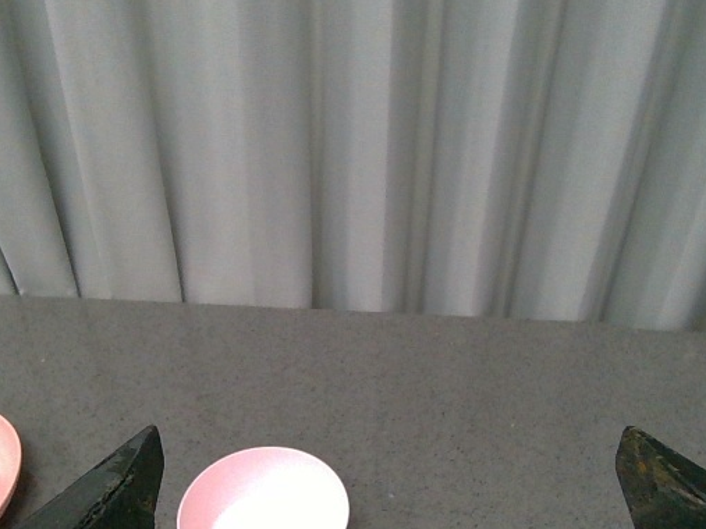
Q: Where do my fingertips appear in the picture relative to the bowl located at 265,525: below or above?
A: Above.
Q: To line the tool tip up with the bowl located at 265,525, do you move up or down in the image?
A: Down.
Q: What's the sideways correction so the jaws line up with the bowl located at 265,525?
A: Left 6.3 centimetres.
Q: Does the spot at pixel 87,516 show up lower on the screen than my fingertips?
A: Yes.
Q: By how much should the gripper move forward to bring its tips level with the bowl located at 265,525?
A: ~22.2 centimetres.
